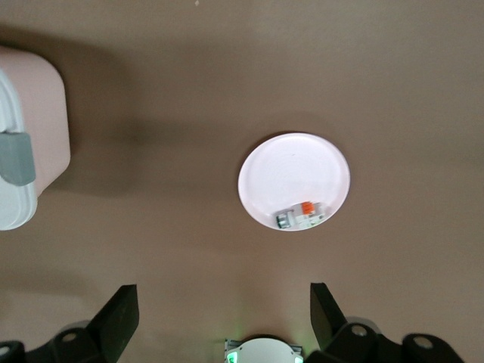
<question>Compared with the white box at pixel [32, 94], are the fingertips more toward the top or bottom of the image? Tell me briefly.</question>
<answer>The fingertips are nearer the bottom of the image than the white box at pixel [32, 94].</answer>
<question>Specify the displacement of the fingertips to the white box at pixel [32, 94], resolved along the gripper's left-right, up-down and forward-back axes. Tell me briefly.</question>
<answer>Estimate: 25.0 cm left, 14.5 cm up and 21.8 cm forward.</answer>
